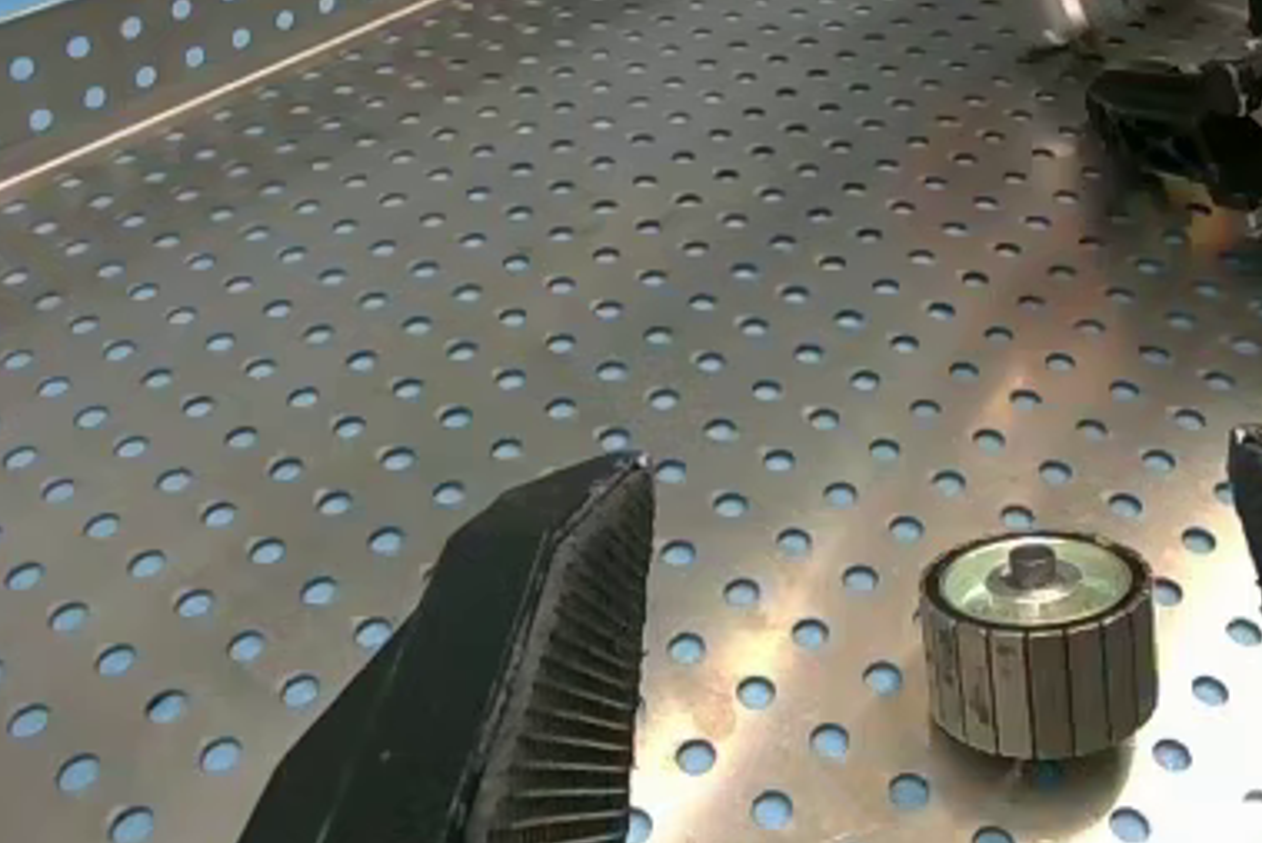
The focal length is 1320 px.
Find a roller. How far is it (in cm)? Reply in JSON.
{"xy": [1040, 644], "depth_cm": 19.3}
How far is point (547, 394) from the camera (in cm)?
27.8
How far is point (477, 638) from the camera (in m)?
0.076
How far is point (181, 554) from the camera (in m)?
0.241
